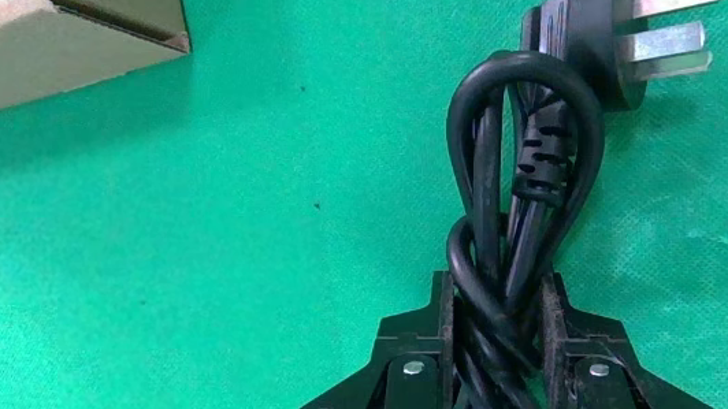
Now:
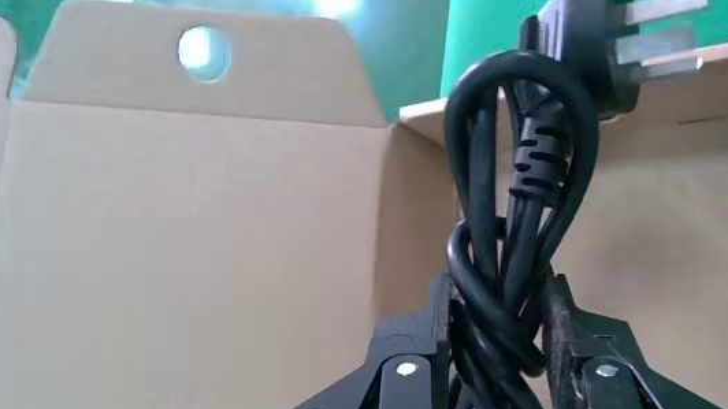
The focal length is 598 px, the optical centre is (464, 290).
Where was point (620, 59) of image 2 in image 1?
moved
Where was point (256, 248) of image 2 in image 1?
out of view
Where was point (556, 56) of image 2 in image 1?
moved
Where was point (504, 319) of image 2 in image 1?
moved
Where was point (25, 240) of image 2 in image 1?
out of view
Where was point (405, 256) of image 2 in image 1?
out of view
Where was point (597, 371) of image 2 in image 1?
on the gripper
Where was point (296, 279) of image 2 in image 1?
out of view
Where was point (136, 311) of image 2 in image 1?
out of view
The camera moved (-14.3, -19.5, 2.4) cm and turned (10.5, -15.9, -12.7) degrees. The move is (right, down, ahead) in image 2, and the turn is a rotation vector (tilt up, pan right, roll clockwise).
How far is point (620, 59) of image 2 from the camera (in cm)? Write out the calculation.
In image 1: it moved, so can't triangulate
Depth by eye ≈ 14.0 cm
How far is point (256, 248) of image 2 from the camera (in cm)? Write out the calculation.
In image 1: out of view, so can't triangulate
Depth by eye ≈ 27.3 cm
